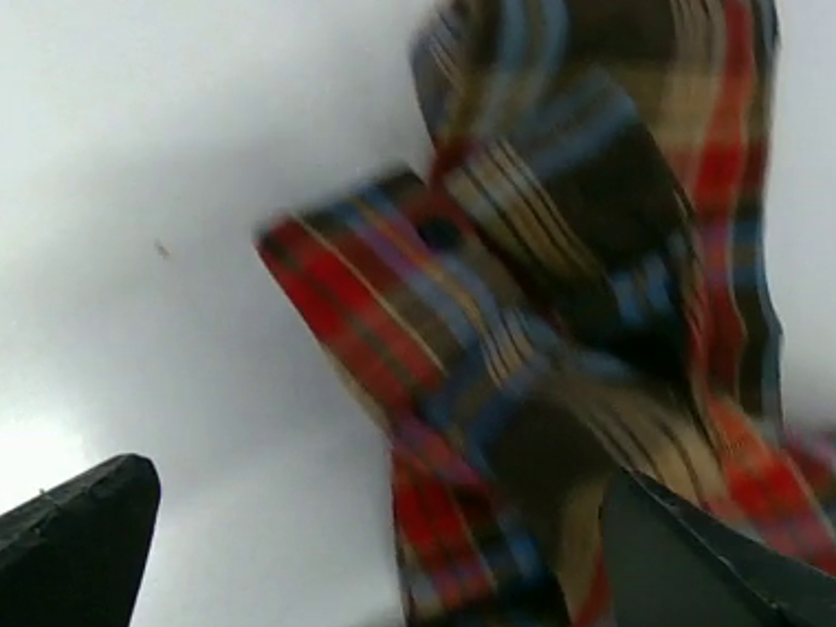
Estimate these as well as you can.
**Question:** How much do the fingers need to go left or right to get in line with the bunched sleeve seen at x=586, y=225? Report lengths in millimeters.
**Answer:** 55 millimeters to the right

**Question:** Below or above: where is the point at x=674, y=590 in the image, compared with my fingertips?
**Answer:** below

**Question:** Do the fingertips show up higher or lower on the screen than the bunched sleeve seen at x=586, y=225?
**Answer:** lower

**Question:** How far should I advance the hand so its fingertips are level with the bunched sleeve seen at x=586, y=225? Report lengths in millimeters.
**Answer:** 108 millimeters

